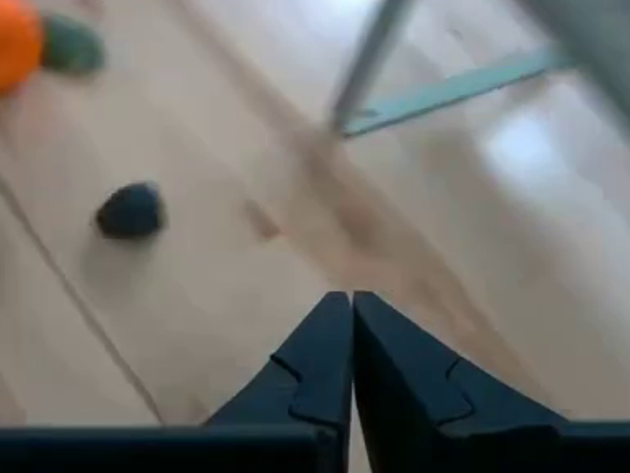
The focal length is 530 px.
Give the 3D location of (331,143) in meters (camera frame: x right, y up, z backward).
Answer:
(0.008, 0.047, -0.271)

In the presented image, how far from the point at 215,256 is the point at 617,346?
0.209 metres

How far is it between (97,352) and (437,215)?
17.1cm

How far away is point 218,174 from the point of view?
0.802ft

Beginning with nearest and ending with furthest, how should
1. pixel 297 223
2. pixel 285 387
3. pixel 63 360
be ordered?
pixel 285 387 → pixel 63 360 → pixel 297 223

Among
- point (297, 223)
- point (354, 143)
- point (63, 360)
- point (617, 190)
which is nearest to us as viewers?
point (63, 360)

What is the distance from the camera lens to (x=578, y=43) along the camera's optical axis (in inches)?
5.55

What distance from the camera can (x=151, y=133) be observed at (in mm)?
243

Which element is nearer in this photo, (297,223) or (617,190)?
(297,223)

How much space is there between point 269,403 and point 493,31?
0.344 m

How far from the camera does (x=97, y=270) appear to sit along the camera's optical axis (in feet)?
0.694

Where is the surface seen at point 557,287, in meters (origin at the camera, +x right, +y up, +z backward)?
(0.125, -0.026, -0.277)

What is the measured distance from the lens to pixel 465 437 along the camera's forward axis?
0.051 m

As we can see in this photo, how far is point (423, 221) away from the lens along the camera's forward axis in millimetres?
268

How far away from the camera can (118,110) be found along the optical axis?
24.3cm

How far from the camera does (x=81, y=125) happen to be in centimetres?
23.4

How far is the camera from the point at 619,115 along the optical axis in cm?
13.9

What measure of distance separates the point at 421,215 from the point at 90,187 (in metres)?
0.155

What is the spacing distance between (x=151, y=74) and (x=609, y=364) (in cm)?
26.8

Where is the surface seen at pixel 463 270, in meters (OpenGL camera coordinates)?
(0.073, -0.017, -0.264)

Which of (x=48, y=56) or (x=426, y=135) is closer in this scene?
(x=48, y=56)

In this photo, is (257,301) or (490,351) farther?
(490,351)

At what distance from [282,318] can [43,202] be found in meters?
0.109
